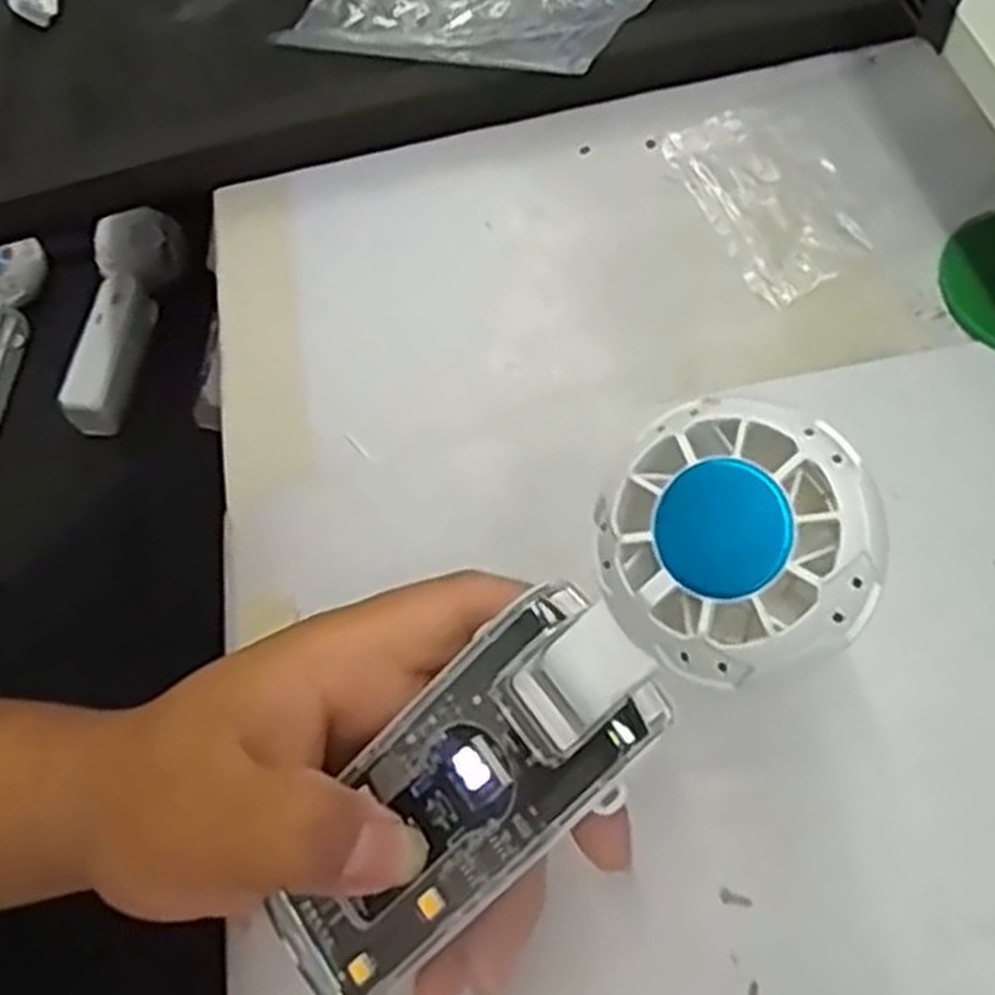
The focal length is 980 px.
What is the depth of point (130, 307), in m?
0.65
